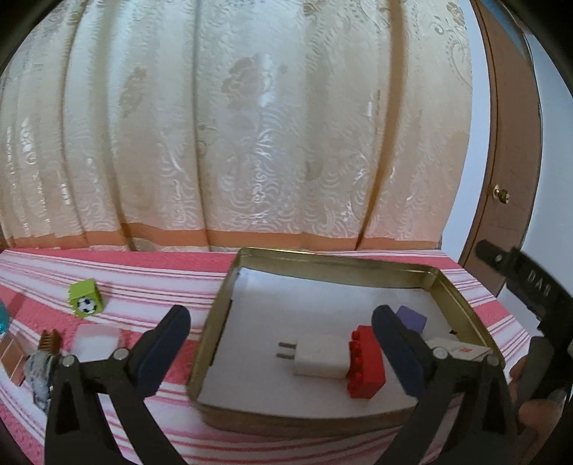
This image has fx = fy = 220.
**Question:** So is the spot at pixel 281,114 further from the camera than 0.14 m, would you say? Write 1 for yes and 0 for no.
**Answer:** 1

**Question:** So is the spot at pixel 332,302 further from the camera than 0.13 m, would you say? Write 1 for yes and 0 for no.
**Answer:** 1

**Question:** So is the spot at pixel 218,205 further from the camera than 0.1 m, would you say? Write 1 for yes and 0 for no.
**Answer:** 1

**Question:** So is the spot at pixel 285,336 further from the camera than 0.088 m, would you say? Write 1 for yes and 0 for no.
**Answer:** 1

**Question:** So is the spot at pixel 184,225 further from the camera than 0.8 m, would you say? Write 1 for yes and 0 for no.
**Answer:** 0

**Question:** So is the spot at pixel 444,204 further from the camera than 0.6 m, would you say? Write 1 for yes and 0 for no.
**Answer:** 0

